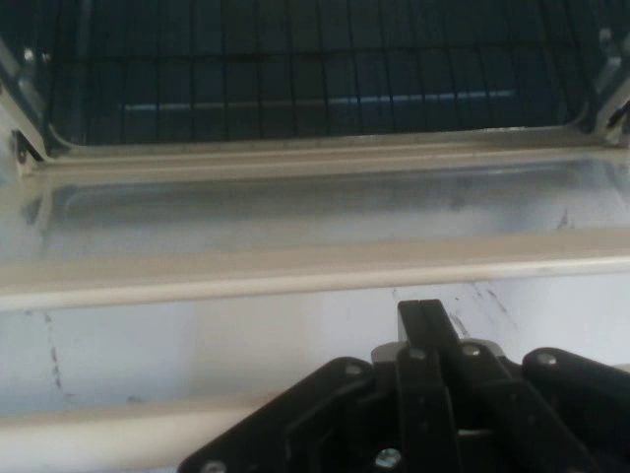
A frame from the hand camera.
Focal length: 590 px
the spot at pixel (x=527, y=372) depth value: 13.3 centimeters.
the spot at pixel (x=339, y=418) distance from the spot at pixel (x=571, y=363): 5.4 centimeters.
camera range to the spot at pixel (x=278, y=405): 11.8 centimeters.
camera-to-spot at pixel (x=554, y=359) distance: 13.5 centimeters.
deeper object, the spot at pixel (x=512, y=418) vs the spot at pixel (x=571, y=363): The spot at pixel (x=571, y=363).
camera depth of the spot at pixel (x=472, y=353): 13.6 centimeters.
